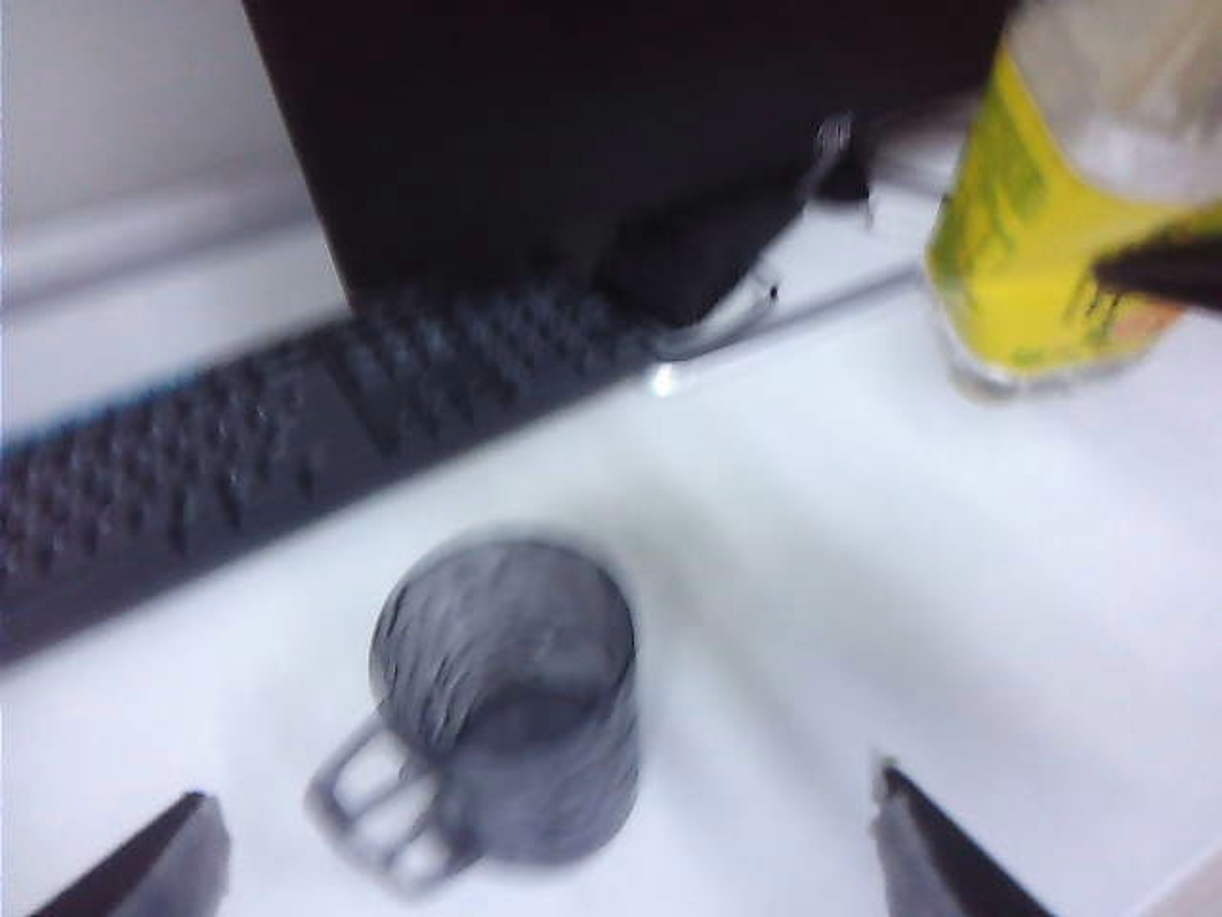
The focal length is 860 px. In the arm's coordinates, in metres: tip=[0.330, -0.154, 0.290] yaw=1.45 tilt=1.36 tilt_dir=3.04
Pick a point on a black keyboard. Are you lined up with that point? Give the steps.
Black keyboard: pixel (163, 486)
Going straight down, the gripper lands: below the image
Offset right in the image ≈ -0.221 m
Offset up in the image ≈ 0.246 m
Image right, in the arm's axes = (cos(yaw), sin(yaw)) = (cos(1.45), sin(1.45)) = (0.121, 0.993)
Image up, in the arm's axes = (-sin(yaw), cos(yaw)) = (-0.993, 0.121)
Move = offset right × image right + offset up × image up = -0.221 × (0.121, 0.993) + 0.246 × (-0.993, 0.121) = (-0.271, -0.190) m
Goal = tip + move = (0.330, -0.154) + (-0.271, -0.190) = (0.059, -0.344) m
Length of the move = √((-0.271)² + (-0.190)²) = 0.331 m
Lined up (within 0.02 m)? 0.331 ≥ 0.02, so no
